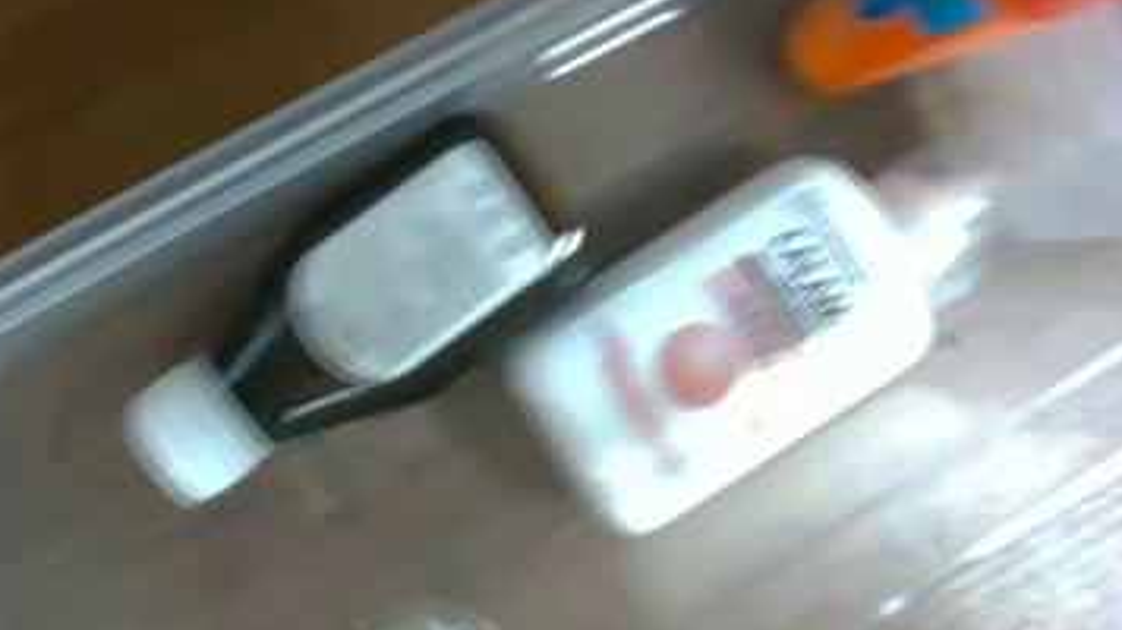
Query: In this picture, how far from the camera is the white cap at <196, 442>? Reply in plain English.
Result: Estimated at 23.6 cm.
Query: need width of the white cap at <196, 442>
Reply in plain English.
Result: Somewhere near 2.5 cm.
